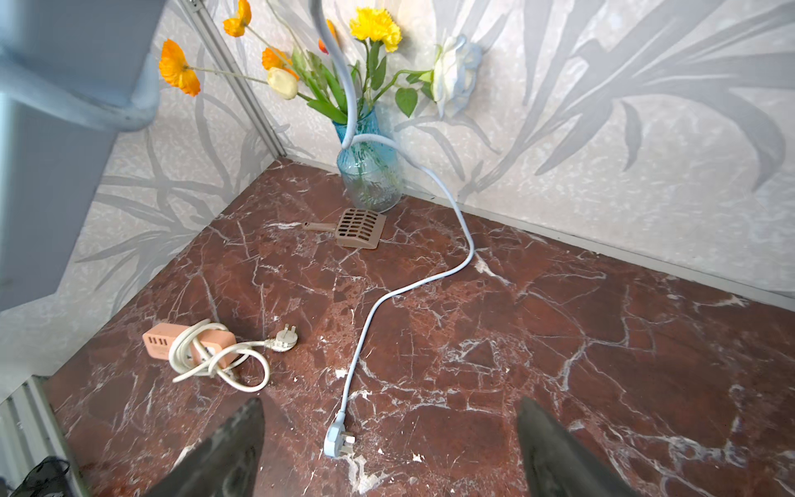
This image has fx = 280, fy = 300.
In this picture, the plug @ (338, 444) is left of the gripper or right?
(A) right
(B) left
(B)
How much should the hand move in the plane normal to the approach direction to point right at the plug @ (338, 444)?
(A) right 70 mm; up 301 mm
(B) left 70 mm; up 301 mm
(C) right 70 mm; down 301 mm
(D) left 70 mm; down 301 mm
(D)
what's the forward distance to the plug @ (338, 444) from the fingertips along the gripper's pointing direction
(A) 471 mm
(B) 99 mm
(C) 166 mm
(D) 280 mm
(C)
